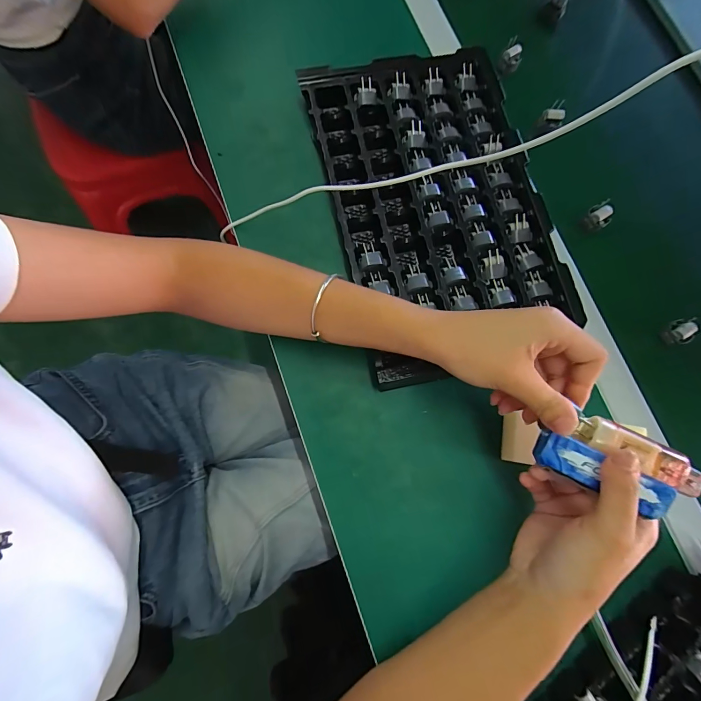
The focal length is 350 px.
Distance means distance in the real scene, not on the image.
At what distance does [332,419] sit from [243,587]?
255 mm

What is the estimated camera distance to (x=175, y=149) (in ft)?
2.122

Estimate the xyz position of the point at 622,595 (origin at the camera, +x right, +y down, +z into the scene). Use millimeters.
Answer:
(250, 226, 324)

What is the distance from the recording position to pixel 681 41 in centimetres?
49.9

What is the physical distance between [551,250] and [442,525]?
0.934 feet

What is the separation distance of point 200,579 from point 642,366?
104.1cm

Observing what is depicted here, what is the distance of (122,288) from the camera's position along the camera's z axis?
267mm

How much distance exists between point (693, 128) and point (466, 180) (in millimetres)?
444

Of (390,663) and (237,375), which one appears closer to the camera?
(390,663)

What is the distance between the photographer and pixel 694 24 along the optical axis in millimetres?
505

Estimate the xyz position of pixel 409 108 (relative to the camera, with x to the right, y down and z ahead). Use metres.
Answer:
(0.064, -0.265, 0.385)

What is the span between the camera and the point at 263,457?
0.444 m

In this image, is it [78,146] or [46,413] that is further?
[78,146]

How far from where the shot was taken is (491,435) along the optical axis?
342 millimetres

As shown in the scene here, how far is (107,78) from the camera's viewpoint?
0.541m

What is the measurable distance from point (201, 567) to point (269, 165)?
1.481ft

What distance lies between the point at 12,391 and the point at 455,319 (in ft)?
0.961

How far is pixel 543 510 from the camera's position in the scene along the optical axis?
289 millimetres

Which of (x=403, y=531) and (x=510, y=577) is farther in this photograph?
(x=403, y=531)

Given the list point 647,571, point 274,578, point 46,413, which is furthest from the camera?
point 274,578

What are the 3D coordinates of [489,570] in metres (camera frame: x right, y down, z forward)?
(0.112, 0.176, 0.282)

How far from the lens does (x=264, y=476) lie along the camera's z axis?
0.421 metres

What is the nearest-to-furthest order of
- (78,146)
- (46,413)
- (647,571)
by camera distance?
(46,413)
(647,571)
(78,146)
